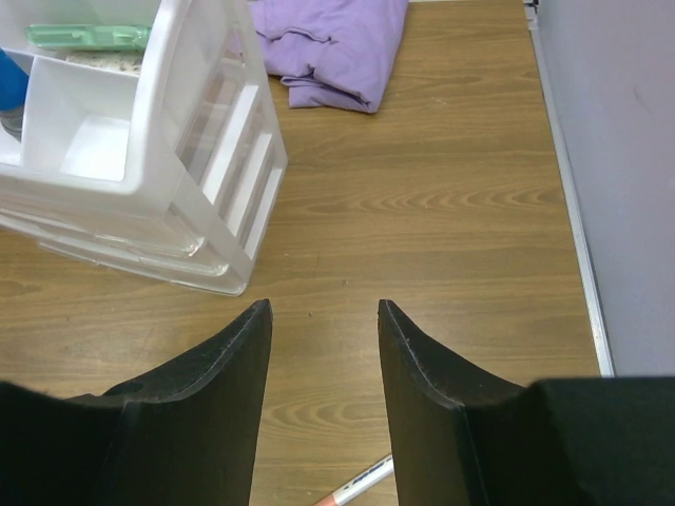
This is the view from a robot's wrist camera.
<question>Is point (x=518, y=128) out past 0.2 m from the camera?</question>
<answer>Yep</answer>
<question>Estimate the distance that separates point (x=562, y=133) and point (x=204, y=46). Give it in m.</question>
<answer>That's roughly 0.434 m.</answer>
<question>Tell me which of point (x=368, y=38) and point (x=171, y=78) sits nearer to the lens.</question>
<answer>Point (x=171, y=78) is nearer the lens.</answer>
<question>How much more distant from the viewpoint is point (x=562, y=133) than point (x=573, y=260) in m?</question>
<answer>Approximately 0.070 m.</answer>
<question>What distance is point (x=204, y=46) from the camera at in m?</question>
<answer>Its depth is about 0.248 m.</answer>
